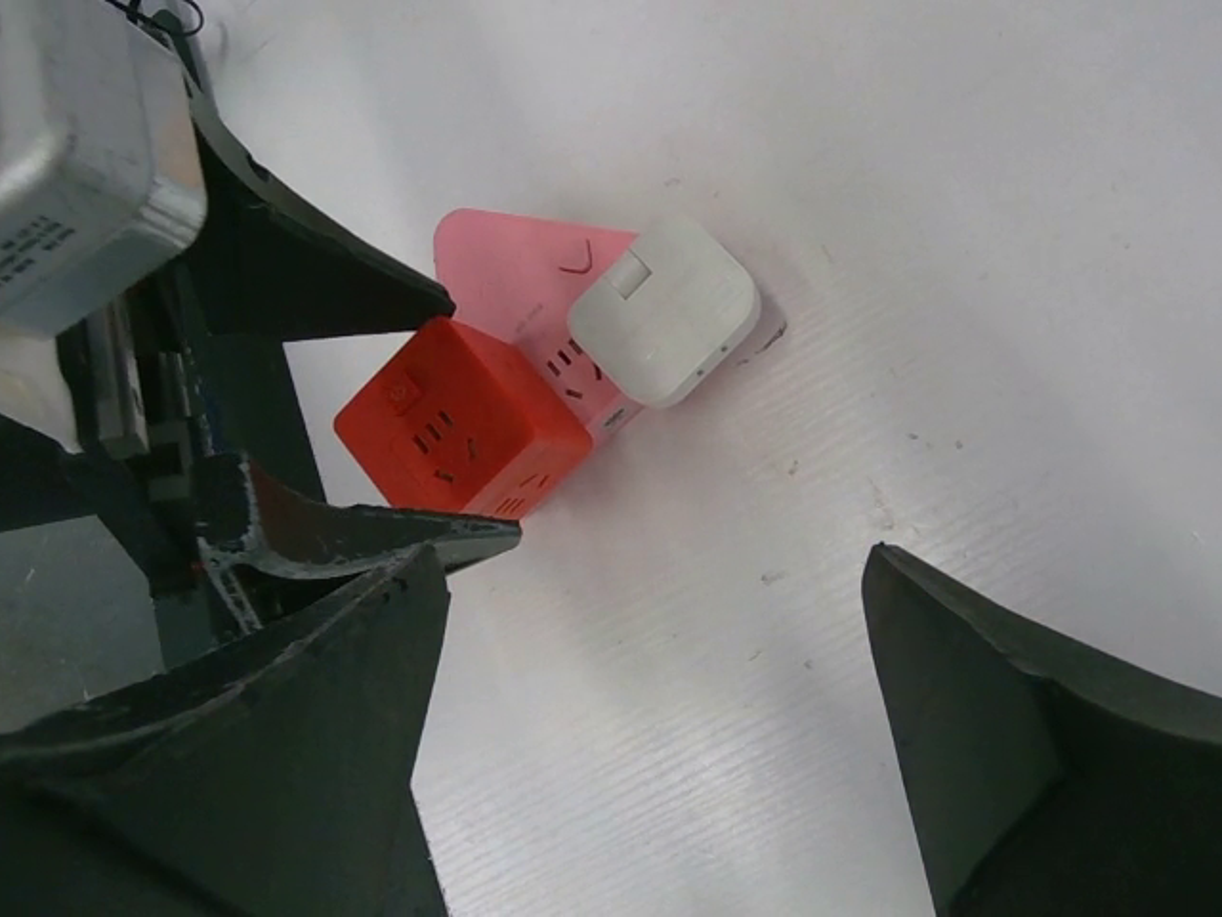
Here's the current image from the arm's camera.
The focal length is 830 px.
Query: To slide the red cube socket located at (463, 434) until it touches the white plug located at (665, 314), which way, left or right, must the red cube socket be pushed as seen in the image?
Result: right
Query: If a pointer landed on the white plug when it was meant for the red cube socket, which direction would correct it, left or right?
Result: left
